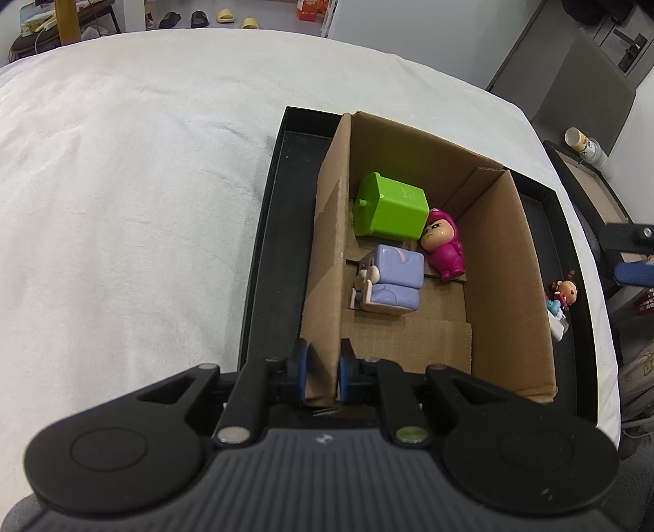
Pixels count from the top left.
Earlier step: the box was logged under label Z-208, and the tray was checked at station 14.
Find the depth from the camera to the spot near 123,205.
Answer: Close to 24.2 centimetres.
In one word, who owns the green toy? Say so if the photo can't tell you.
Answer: Unknown
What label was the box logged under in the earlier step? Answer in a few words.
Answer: Label Z-208
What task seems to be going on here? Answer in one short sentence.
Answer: The gripper seems to be moving a cardboard box of toys that sits on a black tray.
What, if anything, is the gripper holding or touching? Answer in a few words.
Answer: The edge of the cardboard box
